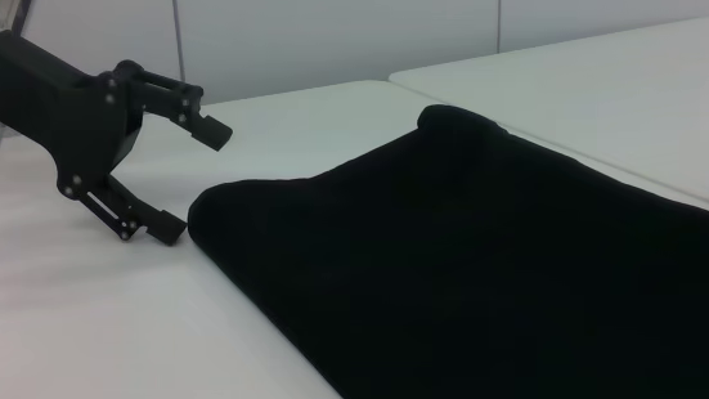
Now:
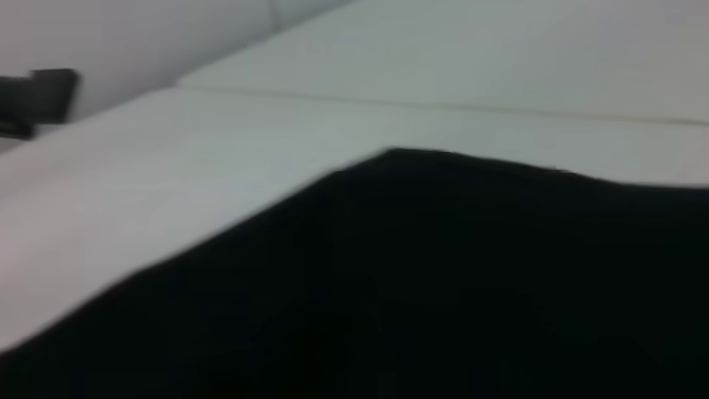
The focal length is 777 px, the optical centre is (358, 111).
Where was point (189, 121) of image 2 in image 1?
[391, 115]
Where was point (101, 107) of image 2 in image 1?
[308, 75]
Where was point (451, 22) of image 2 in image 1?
[685, 86]
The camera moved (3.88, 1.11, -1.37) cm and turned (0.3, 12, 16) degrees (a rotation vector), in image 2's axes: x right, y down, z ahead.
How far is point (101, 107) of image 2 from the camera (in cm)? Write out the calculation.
Same point in image 1: (308, 75)
Lens distortion: small
Without the rotation = (308, 75) rotated by (-0.3, -12, -16) degrees = (134, 117)
Disparity in x = 134 - 101 = 33 px
Pixels from centre = 134 - 358 = -224 px
Depth = (focal length * move right - pixels from centre * move ahead) / disparity = (777 * 3.88 - (-224) * (-1.37)) / 33 = (3014.76 - 306.88) / 33 = 2707.88 / 33 = 82.1 cm
